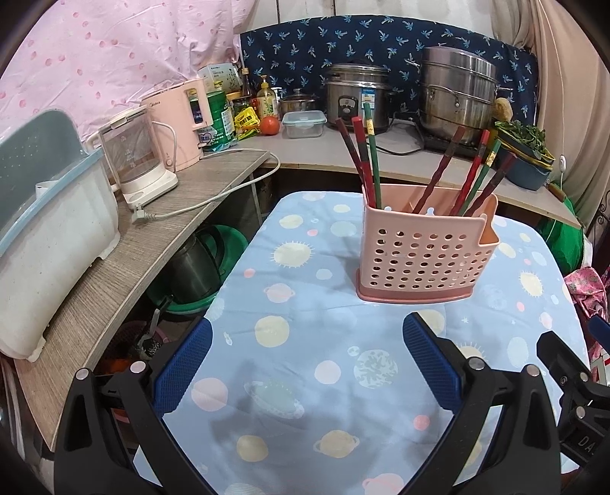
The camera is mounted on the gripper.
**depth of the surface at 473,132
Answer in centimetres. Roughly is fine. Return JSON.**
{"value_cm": 55}

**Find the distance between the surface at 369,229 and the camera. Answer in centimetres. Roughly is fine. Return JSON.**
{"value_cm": 24}

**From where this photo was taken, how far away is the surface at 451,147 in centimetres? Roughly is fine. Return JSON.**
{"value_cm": 20}

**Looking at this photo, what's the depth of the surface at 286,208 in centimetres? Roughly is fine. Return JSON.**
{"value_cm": 50}

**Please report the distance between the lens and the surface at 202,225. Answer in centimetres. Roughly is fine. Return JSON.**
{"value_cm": 60}

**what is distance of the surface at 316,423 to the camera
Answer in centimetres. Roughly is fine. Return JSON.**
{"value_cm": 20}

